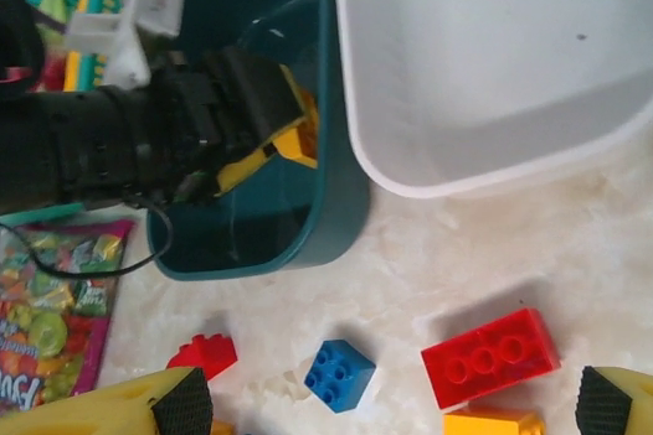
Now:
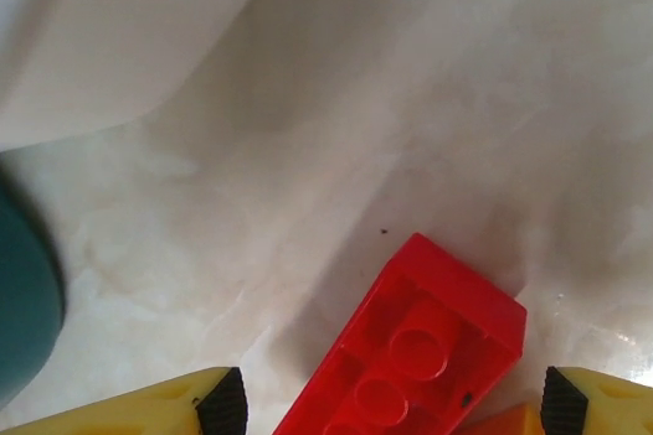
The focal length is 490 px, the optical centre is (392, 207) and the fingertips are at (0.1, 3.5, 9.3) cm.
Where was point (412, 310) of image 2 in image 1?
[520, 332]
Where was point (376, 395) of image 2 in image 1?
[482, 358]
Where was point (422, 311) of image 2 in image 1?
[523, 336]
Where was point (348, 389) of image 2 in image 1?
[471, 349]
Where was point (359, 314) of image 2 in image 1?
[493, 323]
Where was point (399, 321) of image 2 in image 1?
[511, 334]
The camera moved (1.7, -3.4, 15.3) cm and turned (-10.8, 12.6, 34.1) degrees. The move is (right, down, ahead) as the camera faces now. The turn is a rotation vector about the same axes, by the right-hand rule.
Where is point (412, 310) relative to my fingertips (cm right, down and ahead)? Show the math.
Same point in image 1: (520, 332)
Lens distortion: small
With the camera's turn undone = (520, 332) rotated by (10.8, -12.6, -34.1) degrees = (433, 182)
Shift in y = 182 - 310 = -128 px
Pixels from centre = 182 - 207 = -25 px
Depth = (focal length × move down - pixels from centre × move ahead) / shift = (490 × (-3.4) - (-25) × 15.3) / (-128) = (-1666 - (-382.5)) / (-128) = -1283.5 / (-128) = 10.0 cm
Right of the camera = (x - centre x) × depth / focal length = (412 - 392) × 10.0 / 490 = 0.4 cm
Down from the camera = (y - centre y) × depth / focal length = (310 - 207) × 10.0 / 490 = 2.1 cm
Offset = (right, down, depth) - fingertips = (0.4, 2.1, 10.0) - (0.1, 3.5, 9.3) = (0.3, -1.4, 0.7) cm
Between the fingers? maybe
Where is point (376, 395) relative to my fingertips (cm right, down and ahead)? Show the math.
Same point in image 1: (482, 358)
Lens distortion: small
With the camera's turn undone = (482, 358) rotated by (10.8, -12.6, -34.1) degrees = (417, 222)
Shift in y = 222 - 395 = -173 px
Pixels from centre = 222 - 207 = 15 px
Depth = (focal length × move down - pixels from centre × move ahead) / shift = (490 × (-3.4) - 15 × 15.3) / (-173) = (-1666 - 229.5) / (-173) = -1895.5 / (-173) = 11.0 cm
Right of the camera = (x - centre x) × depth / focal length = (376 - 392) × 11.0 / 490 = -0.4 cm
Down from the camera = (y - centre y) × depth / focal length = (395 - 207) × 11.0 / 490 = 4.2 cm
Offset = (right, down, depth) - fingertips = (-0.4, 4.2, 11.0) - (0.1, 3.5, 9.3) = (-0.5, 0.7, 1.7) cm
Between the fingers? maybe
